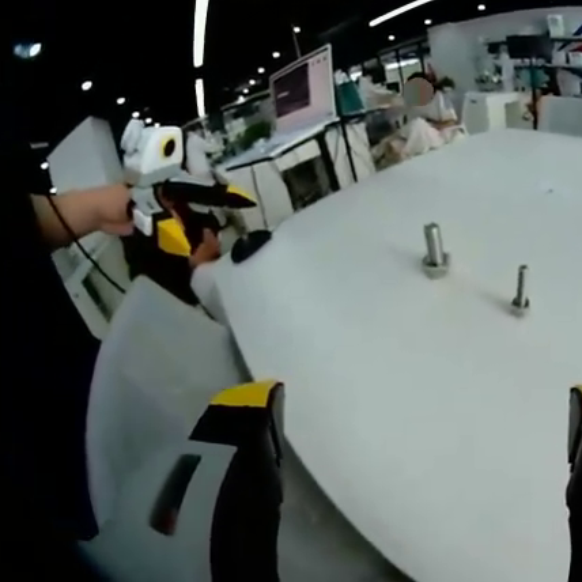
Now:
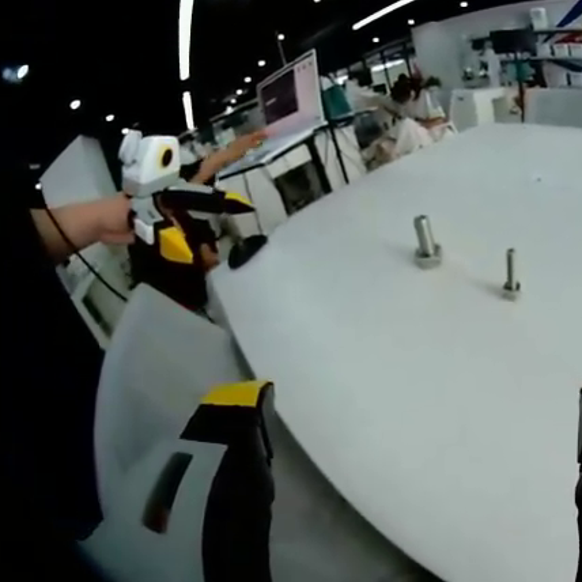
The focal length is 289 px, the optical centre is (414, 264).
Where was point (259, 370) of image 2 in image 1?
[255, 369]
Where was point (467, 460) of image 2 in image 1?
[466, 476]
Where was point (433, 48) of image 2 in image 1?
[448, 49]
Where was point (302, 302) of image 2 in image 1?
[305, 303]
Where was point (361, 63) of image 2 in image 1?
[375, 60]
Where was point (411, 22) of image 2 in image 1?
[428, 22]
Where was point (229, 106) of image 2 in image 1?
[241, 96]
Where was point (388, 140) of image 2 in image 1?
[398, 139]
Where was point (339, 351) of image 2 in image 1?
[341, 357]
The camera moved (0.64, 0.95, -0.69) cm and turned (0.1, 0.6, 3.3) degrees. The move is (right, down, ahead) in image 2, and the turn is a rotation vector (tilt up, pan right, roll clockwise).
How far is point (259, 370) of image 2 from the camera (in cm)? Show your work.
In image 1: (255, 369)
Lens distortion: too large to triangulate
Depth by eye: about 28.2 cm
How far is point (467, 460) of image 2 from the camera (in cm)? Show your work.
In image 1: (466, 476)
Lens distortion: too large to triangulate
Depth by eye: about 17.2 cm
